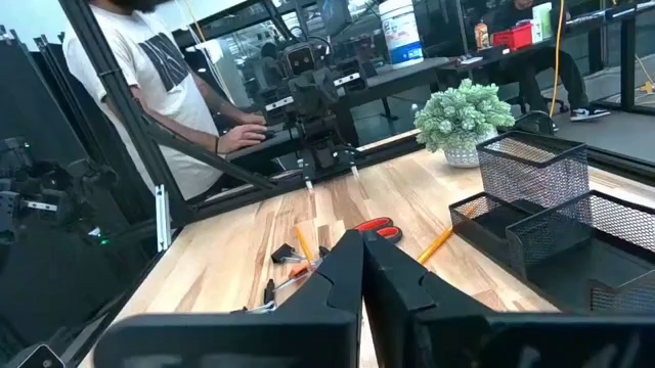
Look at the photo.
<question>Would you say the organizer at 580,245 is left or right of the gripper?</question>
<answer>Going by the photo, right.</answer>
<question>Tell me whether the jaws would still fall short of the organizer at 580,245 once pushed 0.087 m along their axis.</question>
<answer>Yes.</answer>
